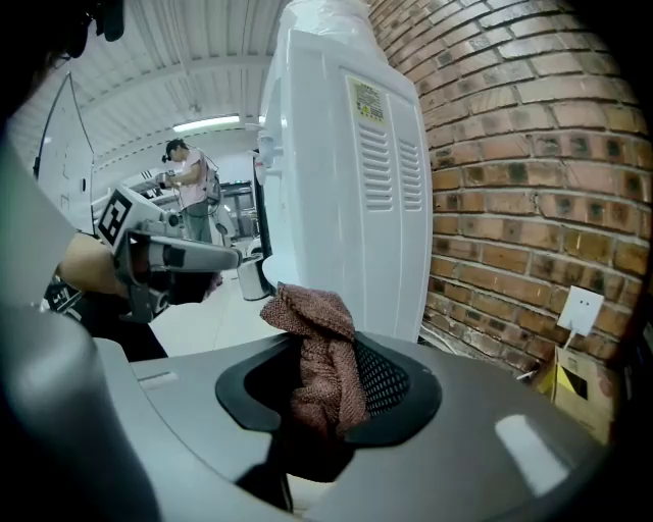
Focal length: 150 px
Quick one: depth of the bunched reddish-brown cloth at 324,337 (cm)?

9.5 centimetres

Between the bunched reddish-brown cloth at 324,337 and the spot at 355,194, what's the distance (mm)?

158 millimetres

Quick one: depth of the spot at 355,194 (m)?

0.177 metres

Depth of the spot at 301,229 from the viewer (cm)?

15.4 centimetres

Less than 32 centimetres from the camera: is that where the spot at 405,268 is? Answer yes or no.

yes

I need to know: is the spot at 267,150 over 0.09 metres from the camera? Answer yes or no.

yes

